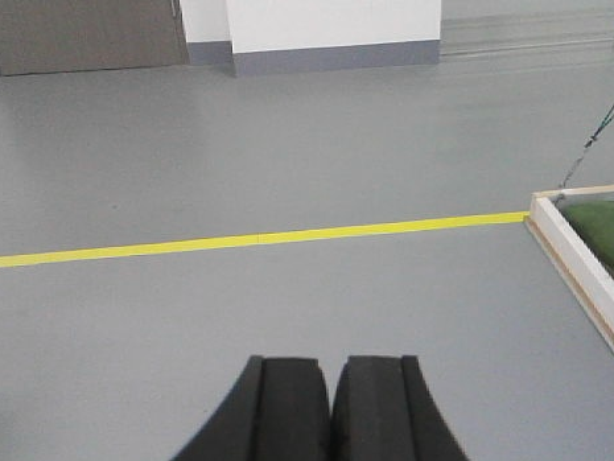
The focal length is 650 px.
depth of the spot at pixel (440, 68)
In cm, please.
297.5 centimeters
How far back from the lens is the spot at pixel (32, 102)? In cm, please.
294.2 centimeters
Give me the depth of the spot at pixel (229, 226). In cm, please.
192.3 centimeters
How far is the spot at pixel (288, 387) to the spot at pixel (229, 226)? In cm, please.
181.2 centimeters
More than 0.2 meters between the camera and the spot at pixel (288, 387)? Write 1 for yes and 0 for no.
0
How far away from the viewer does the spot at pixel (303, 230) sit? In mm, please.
1870 millimeters
